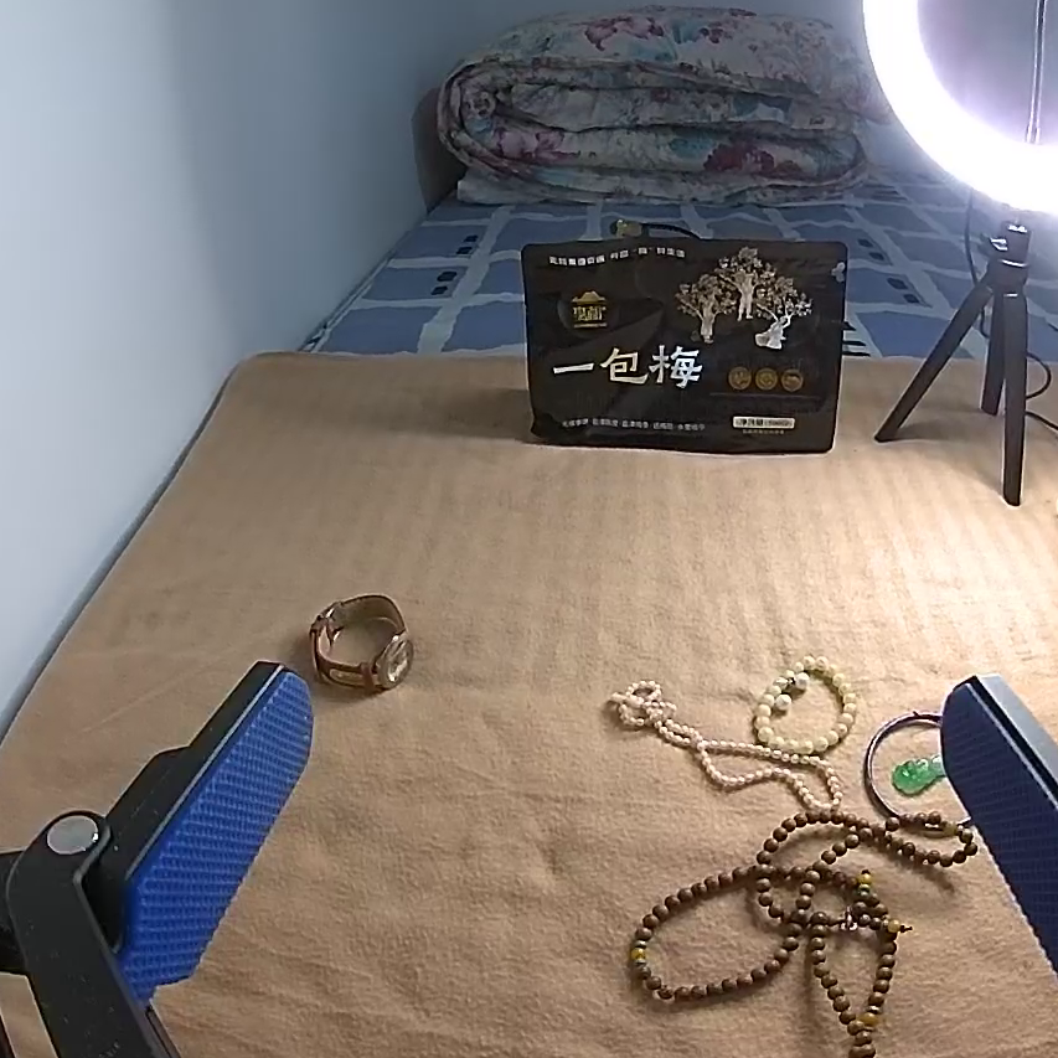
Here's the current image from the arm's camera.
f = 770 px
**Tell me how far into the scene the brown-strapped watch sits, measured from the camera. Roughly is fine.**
Roughly 41 centimeters.

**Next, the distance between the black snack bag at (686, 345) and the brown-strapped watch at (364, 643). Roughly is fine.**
About 31 centimeters.

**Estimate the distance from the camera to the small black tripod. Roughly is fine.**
About 50 centimeters from the camera.

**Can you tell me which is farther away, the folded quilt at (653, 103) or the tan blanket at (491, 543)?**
The folded quilt lies farther out.

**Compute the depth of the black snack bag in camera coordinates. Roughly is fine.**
56 centimeters or so.

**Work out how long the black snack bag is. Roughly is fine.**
Probably 23 centimeters.

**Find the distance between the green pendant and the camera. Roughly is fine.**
It's roughly 34 centimeters from the lens.

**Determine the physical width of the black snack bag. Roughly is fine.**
Maybe 16 centimeters.

